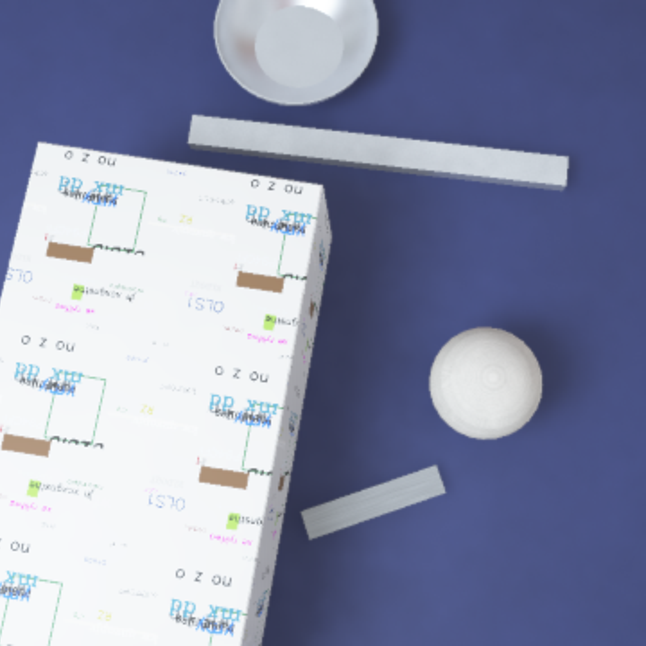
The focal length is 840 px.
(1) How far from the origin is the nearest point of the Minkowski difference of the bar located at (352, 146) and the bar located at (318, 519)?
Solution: 161mm
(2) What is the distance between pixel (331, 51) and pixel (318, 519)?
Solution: 265mm
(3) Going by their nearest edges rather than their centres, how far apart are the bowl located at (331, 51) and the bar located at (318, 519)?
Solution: 207mm
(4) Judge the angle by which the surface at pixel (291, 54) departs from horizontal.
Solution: 0°
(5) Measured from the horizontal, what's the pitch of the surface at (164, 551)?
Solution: 0°
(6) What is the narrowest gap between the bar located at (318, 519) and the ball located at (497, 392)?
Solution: 25mm
